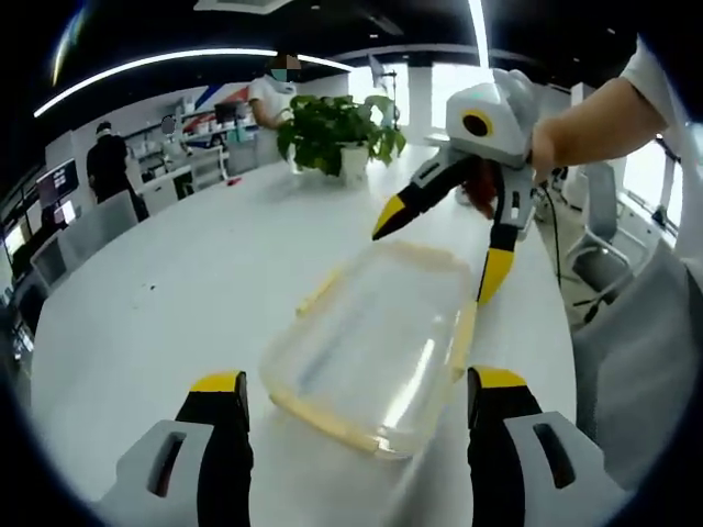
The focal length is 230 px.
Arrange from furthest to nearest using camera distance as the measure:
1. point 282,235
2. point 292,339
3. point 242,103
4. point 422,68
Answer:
point 422,68 > point 242,103 > point 282,235 > point 292,339

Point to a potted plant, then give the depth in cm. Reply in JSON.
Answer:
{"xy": [336, 132], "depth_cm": 52.8}

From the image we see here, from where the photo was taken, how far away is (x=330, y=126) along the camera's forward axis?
19.98 inches

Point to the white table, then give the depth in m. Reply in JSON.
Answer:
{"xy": [175, 296], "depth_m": 0.268}

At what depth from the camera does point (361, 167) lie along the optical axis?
59.4 cm

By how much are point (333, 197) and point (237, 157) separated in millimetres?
2107

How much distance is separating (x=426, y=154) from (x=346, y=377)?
1341 millimetres

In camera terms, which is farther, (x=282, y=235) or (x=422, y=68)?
(x=422, y=68)

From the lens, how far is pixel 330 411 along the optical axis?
0.158 meters

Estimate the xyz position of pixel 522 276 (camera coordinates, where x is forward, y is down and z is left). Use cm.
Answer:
(28.9, 1.9, -24.9)

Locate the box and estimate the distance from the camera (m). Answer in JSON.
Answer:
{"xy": [374, 334], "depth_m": 0.224}

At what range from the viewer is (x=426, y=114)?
4.420 m

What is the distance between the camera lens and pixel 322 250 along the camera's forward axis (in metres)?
0.357

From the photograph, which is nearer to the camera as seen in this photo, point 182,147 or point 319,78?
point 182,147

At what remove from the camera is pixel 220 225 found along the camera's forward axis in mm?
467

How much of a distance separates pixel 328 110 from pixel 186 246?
49.3cm

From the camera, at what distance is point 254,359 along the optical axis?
7.77 inches

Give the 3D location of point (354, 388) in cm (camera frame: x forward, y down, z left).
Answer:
(17.6, 10.4, 0.3)

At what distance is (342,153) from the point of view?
0.570 m

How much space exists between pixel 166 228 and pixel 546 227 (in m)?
3.267
